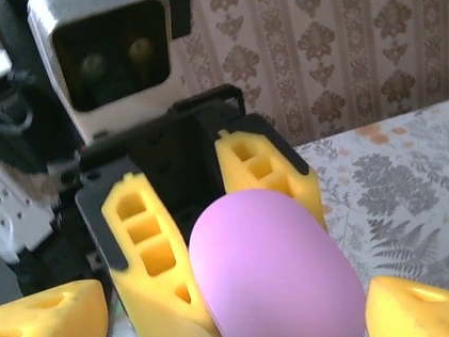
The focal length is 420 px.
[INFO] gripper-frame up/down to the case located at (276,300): down: 0.015 m
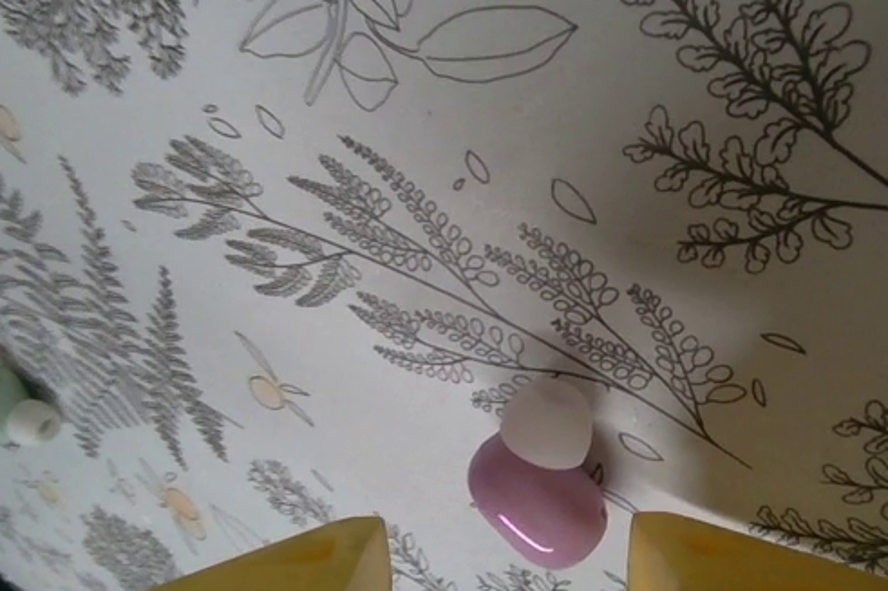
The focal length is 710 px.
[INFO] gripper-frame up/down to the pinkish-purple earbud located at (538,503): up: 0.003 m
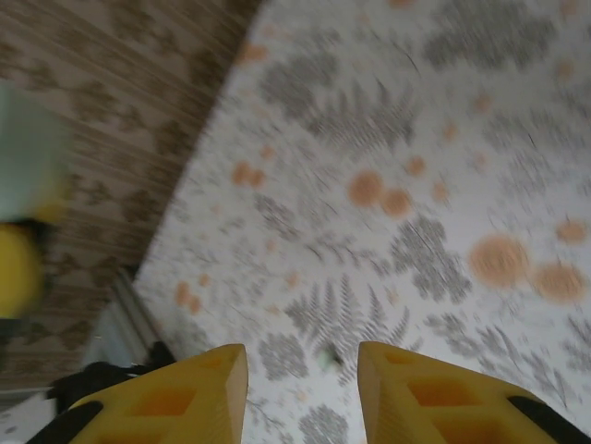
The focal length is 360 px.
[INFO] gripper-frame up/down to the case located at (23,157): up: 0.046 m
